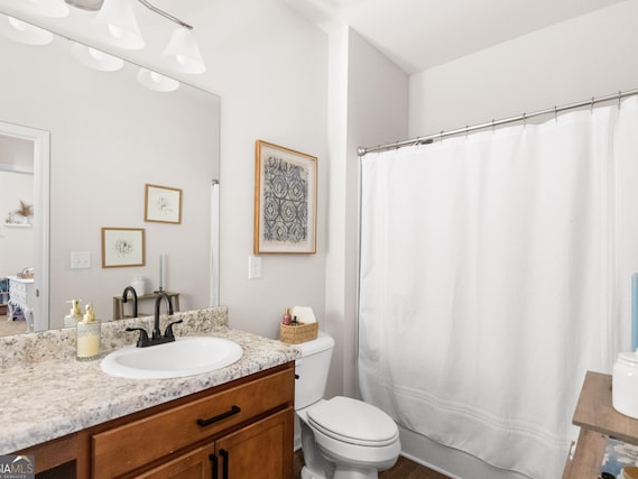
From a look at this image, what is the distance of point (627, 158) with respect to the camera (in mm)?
1415

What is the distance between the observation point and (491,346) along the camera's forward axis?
1.77m

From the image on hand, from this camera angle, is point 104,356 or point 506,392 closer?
point 104,356

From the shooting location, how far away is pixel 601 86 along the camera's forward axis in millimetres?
2003

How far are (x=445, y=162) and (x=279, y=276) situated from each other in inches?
43.2

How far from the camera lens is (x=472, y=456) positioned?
6.11ft

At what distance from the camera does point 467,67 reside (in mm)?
2478

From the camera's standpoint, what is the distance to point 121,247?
1.42 meters

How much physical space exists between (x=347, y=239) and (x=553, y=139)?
1160mm

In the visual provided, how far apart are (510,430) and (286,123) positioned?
1.93 metres

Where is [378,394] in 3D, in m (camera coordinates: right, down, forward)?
(0.36, 0.94, 2.20)

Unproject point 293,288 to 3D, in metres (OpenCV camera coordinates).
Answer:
(-0.15, 0.29, 2.11)

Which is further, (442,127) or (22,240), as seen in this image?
(442,127)

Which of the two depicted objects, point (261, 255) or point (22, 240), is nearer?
point (22, 240)

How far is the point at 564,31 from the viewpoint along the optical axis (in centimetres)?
210

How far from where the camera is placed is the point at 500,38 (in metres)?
2.27

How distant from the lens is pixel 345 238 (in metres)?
2.22

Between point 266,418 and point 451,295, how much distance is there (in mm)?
1134

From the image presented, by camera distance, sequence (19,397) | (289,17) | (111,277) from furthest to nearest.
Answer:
(289,17)
(111,277)
(19,397)

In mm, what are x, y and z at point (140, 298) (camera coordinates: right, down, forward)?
(-716, 239, 1462)

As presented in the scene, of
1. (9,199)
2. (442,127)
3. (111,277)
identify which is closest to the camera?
(9,199)

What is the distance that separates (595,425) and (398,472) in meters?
1.39

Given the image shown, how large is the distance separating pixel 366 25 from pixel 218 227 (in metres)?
1.51
